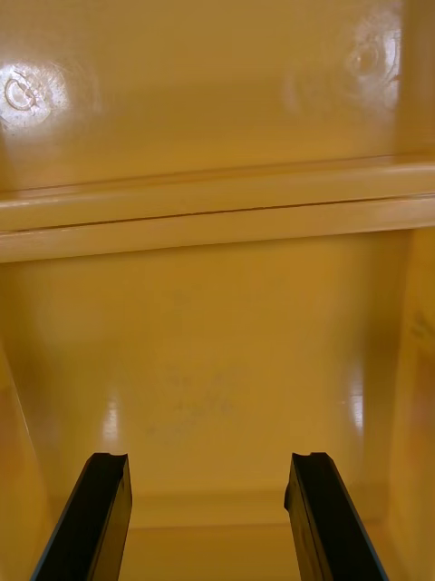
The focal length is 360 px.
the point at (x=40, y=298) distance from viewpoint: 260 millimeters
the point at (x=328, y=168) to the point at (x=40, y=298) straight line: 212 millimeters
camera range to the point at (x=396, y=272): 251 millimeters
depth to the point at (x=198, y=511): 319 millimeters
estimated depth of the point at (x=174, y=206): 175 millimeters
the point at (x=230, y=150) depth estimate: 226 millimeters
depth reading for the point at (x=328, y=168): 195 millimeters
the point at (x=113, y=223) observed depth: 178 millimeters
